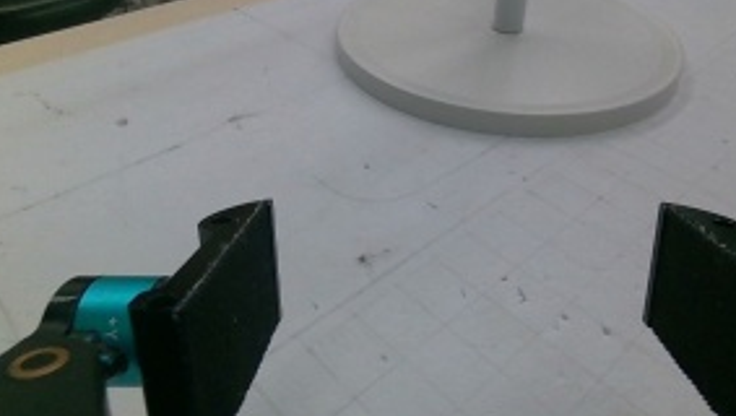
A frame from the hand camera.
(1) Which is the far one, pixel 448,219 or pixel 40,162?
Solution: pixel 40,162
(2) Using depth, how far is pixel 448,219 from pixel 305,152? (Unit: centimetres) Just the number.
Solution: 7.9
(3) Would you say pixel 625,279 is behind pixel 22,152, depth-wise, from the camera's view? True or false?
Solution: false
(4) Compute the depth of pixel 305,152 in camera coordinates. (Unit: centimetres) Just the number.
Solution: 26.9
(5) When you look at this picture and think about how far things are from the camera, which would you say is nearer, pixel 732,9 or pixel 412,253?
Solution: pixel 412,253
